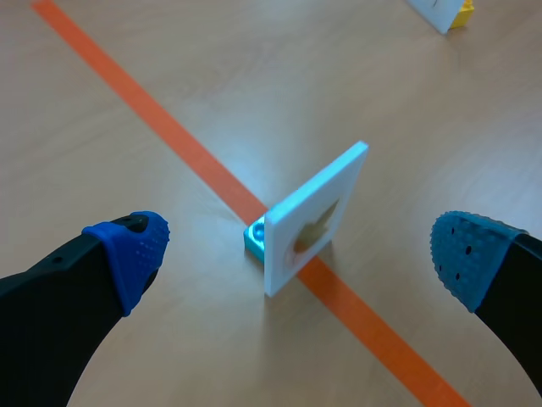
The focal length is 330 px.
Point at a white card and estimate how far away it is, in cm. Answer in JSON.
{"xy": [301, 224], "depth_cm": 15.8}
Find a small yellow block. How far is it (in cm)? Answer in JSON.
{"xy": [463, 14], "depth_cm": 33.4}
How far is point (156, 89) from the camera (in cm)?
27.6
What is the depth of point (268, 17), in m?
0.328
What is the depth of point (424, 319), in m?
0.205
